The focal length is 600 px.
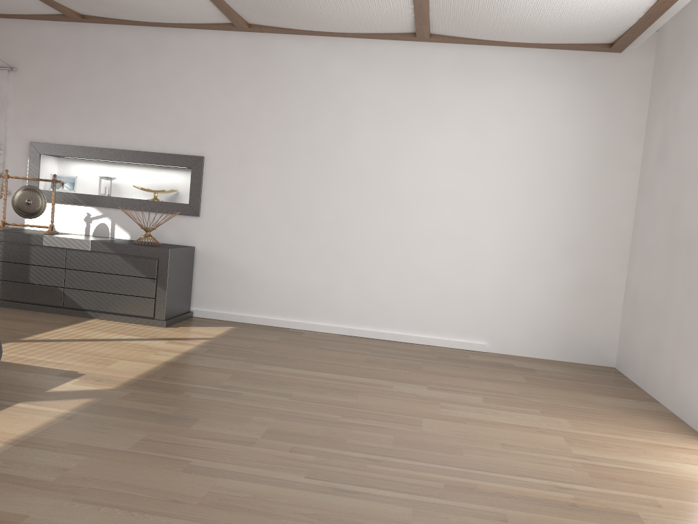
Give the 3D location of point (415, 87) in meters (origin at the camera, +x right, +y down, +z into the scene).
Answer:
(0.53, -1.40, 4.85)

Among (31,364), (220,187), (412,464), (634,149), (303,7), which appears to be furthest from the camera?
(220,187)

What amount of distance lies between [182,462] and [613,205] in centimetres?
381

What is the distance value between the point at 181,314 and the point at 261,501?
3.16 meters

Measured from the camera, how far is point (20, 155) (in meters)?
5.35

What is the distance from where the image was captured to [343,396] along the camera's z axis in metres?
3.31

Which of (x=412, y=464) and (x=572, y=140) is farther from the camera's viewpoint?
(x=572, y=140)

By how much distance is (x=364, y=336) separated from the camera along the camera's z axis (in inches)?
197

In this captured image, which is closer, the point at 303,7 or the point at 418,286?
the point at 303,7

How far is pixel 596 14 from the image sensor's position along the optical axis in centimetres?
367

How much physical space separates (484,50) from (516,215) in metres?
1.32

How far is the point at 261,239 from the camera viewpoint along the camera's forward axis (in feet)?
16.7

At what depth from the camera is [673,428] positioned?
10.8ft

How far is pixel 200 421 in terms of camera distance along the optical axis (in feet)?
8.89

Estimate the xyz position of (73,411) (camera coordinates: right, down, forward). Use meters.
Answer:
(-1.23, 0.67, 2.69)

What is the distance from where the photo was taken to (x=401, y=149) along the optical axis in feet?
16.1

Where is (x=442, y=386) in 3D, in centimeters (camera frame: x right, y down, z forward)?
(57, 76, 371)

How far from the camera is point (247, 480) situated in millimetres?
2172

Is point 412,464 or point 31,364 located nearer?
point 412,464

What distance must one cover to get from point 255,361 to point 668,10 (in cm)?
333

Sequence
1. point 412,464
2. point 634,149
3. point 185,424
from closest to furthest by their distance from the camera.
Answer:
point 412,464 → point 185,424 → point 634,149

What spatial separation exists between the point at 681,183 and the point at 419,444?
2.51 m

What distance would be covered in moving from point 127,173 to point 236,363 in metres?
2.58
